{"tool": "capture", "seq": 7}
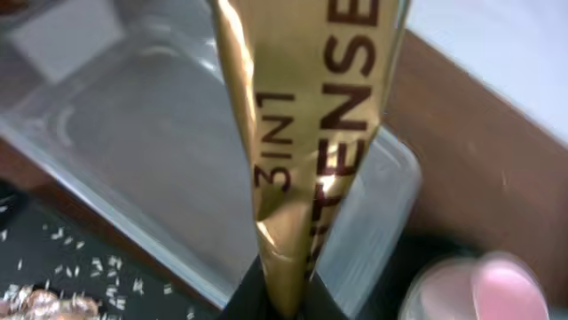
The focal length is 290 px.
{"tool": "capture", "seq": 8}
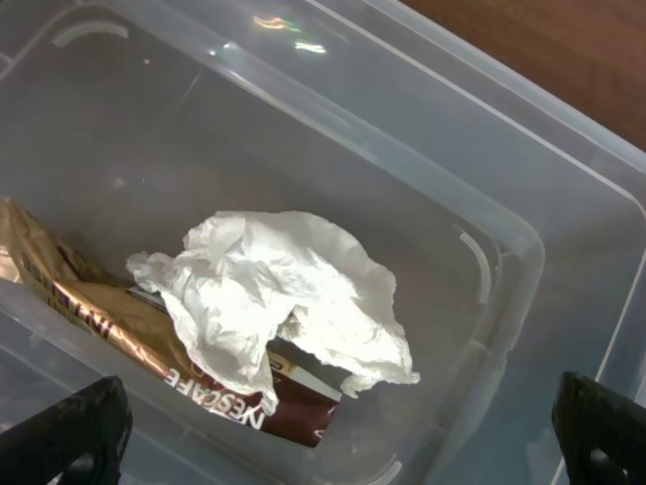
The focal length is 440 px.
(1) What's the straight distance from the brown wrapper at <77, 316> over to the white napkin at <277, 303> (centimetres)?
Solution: 9.1 cm
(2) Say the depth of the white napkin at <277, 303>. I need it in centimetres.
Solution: 17.4 cm
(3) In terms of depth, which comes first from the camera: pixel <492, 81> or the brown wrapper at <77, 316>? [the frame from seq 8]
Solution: Pixel <492, 81>
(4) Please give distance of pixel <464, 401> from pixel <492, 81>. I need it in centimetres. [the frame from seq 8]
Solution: 15.6 cm
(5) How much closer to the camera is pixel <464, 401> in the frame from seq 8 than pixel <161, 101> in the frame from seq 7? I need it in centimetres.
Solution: 8.8 cm
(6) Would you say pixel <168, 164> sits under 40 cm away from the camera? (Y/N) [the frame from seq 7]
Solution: Y
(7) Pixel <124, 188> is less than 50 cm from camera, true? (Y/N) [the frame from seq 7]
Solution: Y
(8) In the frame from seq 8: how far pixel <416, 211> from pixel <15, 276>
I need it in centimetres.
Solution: 19.9 cm
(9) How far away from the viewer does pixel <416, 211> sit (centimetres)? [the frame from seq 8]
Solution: 24.0 cm
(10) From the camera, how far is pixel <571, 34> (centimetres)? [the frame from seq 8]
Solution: 27.8 cm
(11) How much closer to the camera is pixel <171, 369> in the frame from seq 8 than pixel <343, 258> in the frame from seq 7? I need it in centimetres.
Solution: 12.0 cm
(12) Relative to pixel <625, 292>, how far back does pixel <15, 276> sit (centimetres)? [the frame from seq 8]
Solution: 5.7 cm
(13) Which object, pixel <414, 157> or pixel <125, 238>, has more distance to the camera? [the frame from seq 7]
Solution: Pixel <414, 157>
